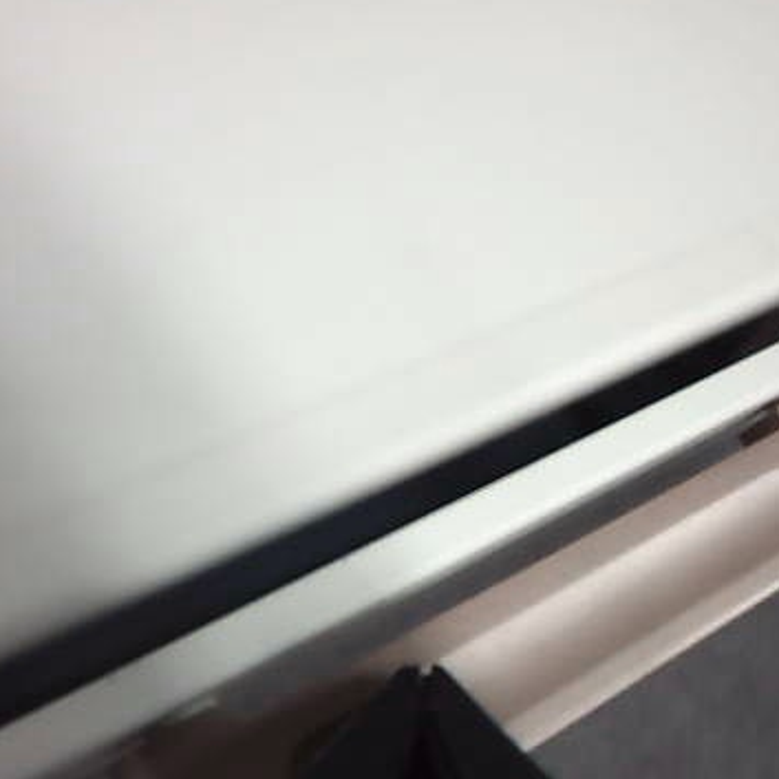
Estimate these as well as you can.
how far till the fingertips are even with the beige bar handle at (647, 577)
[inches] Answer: 1.2 inches
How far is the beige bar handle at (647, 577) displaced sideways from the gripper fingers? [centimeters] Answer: 3.3 centimeters to the right
